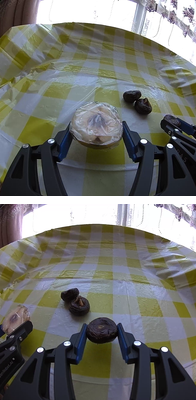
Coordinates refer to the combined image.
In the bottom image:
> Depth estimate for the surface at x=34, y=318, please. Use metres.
0.160 m
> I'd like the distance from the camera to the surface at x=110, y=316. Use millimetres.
168 mm
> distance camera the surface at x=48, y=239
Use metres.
0.384 m
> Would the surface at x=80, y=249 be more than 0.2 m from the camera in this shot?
Yep
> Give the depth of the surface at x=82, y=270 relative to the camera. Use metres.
0.297 m
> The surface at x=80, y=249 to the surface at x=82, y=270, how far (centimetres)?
16.3 cm
